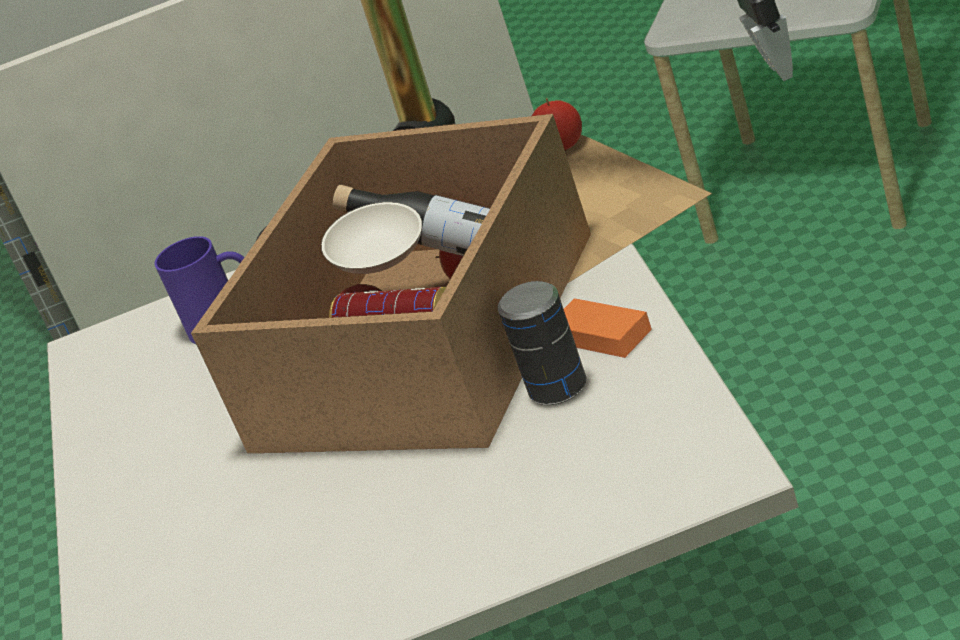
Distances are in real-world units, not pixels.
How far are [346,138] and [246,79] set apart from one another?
44.3 centimetres

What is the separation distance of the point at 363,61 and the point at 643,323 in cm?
83.6

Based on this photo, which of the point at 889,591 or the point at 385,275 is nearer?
the point at 385,275

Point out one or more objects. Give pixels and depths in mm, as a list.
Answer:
- mug (193, 277): 2274 mm
- can (542, 342): 1953 mm

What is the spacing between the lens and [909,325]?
3349 millimetres

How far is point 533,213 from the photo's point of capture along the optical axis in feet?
6.929

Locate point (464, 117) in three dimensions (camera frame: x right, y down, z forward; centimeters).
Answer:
(-2.3, -30.2, 278.6)

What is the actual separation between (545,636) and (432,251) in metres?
0.874

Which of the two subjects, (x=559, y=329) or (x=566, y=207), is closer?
(x=559, y=329)

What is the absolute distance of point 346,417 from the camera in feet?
6.607

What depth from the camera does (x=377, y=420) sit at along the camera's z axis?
78.80 inches

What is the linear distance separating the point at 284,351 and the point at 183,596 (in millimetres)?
276

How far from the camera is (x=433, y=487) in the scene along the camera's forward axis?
1.945m

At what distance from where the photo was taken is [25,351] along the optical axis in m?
4.263

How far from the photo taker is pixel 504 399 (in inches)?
79.33

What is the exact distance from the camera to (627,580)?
3018 mm

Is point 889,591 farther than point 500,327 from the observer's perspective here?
Yes

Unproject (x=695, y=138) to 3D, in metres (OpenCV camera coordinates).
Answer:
(0.478, -0.402, 4.141)
